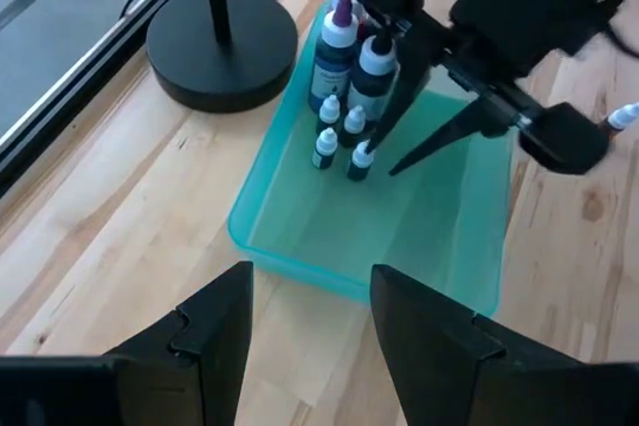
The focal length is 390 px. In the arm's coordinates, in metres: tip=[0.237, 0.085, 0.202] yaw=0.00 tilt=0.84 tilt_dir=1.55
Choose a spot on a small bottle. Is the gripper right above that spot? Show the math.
Small bottle: at (324, 149)
Spot straight below the gripper: (290, 368)
Error right in the image ≈ 0.028 m
Error up in the image ≈ 0.172 m
Image right, in the arm's axes = (cos(yaw), sin(yaw)) = (cos(0.00), sin(0.00)) = (1.000, 0.000)
Image up, in the arm's axes = (-sin(yaw), cos(yaw)) = (0.000, 1.000)
Move = error right × image right + error up × image up = 0.028 × (1.000, 0.000) + 0.172 × (0.000, 1.000) = (0.028, 0.172) m
New position = tip + move = (0.237, 0.085) + (0.028, 0.172) = (0.265, 0.257) m
Distance to move = √(0.028² + 0.172²) = 0.174 m
Lined up (within 0.02 m)? 0.174 ≥ 0.02, so no
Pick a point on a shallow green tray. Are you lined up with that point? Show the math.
Shallow green tray: at (320, 225)
Spot straight below the gripper: (290, 368)
Error right in the image ≈ 0.025 m
Error up in the image ≈ 0.117 m
Image right, in the arm's axes = (cos(yaw), sin(yaw)) = (cos(0.00), sin(0.00)) = (1.000, 0.000)
Image up, in the arm's axes = (-sin(yaw), cos(yaw)) = (0.000, 1.000)
Move = error right × image right + error up × image up = 0.025 × (1.000, 0.000) + 0.117 × (0.000, 1.000) = (0.025, 0.117) m
New position = tip + move = (0.237, 0.085) + (0.025, 0.117) = (0.262, 0.202) m
Distance to move = √(0.025² + 0.117²) = 0.120 m
Lined up (within 0.02 m)? 0.120 ≥ 0.02, so no
